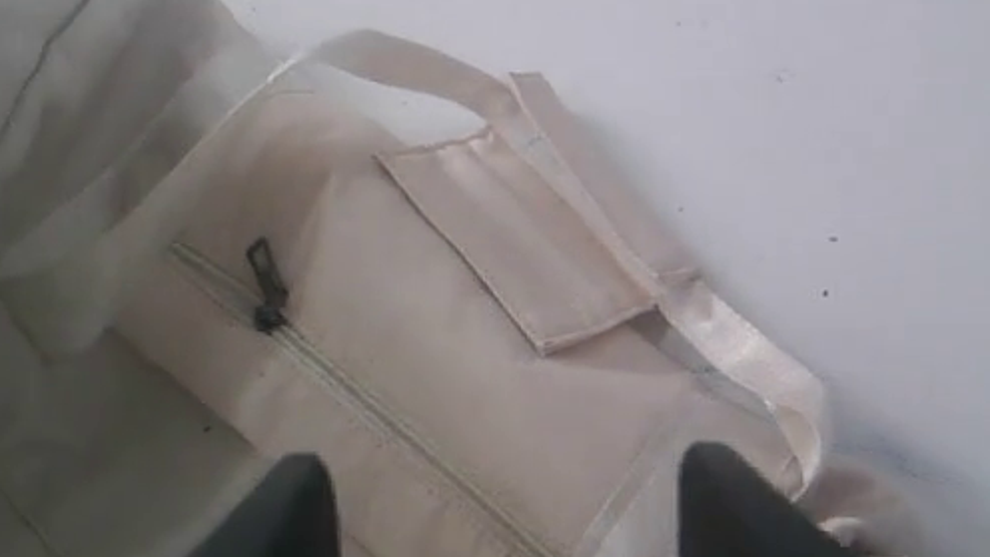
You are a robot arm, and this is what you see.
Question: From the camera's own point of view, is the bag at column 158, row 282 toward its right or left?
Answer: left

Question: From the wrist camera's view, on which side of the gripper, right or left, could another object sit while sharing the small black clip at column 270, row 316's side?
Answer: left

